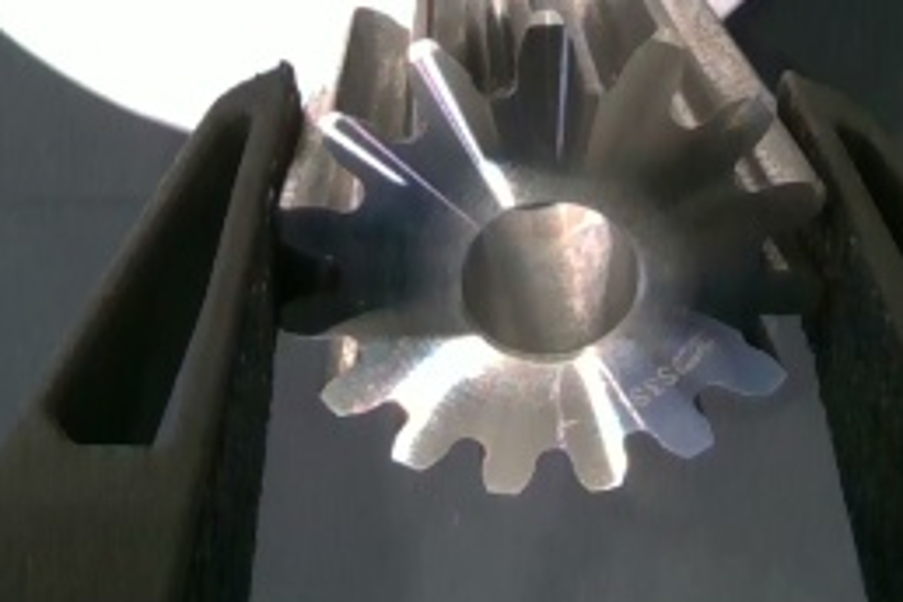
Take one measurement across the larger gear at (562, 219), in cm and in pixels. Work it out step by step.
Actual size ≈ 4.5 cm
Opposite edges: (297, 160), (782, 269)
Size in the image = √((782 - 297)² + (269 - 160)²) = 497 px
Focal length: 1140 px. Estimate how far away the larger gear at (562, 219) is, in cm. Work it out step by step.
Distance = focal length · actual size / size in the image = 1140 · 4.5 / 497 = 10.3 cm
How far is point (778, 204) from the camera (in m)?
0.100
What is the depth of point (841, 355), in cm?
10.0
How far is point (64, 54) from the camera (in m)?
0.163
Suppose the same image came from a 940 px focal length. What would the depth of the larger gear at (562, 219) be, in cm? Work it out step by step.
Distance = focal length · actual size / size in the image = 940 · 4.5 / 497 = 8.5 cm
